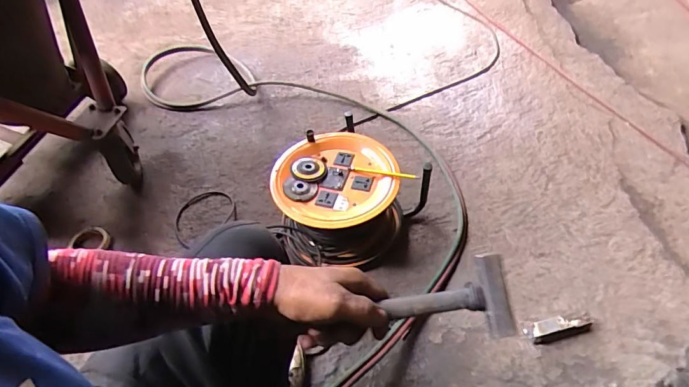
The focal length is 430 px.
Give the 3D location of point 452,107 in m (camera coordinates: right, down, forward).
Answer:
(0.350, -0.278, 1.408)

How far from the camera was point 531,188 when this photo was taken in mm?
1170

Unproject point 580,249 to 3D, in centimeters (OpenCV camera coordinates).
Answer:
(56.0, 13.4, 102.9)

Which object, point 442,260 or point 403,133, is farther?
point 403,133

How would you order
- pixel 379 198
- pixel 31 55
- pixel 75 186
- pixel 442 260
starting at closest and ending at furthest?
pixel 379 198 → pixel 442 260 → pixel 31 55 → pixel 75 186

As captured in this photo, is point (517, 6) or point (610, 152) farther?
point (517, 6)

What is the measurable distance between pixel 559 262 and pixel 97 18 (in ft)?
8.081

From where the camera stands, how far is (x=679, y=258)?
3.285 feet

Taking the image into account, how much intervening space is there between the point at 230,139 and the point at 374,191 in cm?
65.6

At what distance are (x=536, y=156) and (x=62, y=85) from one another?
1368mm

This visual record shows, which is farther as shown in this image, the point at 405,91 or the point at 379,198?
the point at 405,91

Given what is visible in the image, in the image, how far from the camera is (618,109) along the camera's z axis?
134.6 centimetres

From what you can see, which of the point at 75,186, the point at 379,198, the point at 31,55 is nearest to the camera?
the point at 379,198

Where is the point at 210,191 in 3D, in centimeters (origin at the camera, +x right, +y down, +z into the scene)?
(-39.0, -0.6, 126.3)

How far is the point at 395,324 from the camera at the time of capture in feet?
2.979

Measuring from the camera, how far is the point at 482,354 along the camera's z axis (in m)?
0.884

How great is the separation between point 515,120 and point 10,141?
159.8 cm

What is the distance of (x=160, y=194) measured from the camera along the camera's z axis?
126.4 cm

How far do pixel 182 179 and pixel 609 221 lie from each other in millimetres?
1179

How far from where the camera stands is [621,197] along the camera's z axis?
1.124m

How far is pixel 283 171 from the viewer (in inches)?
40.00

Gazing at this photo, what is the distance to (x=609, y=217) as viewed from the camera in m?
1.086

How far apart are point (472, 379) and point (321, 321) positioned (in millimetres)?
581
